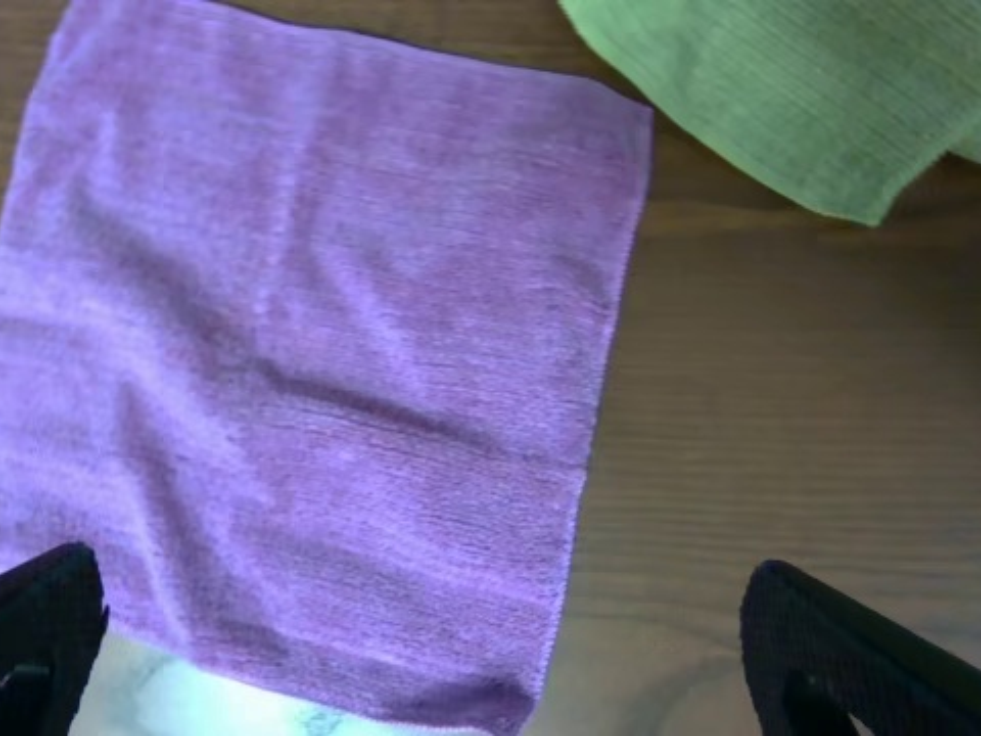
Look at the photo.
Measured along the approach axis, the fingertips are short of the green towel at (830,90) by 0.218 m.
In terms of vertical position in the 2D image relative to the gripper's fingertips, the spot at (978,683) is further down.
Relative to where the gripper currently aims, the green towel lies 0.166 m right and 0.062 m up.
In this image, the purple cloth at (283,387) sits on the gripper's left.
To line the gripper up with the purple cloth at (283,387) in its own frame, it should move 0.063 m left and 0.063 m down.
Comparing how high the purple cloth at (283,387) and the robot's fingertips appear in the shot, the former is higher.
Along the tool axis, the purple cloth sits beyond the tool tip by 0.198 m.
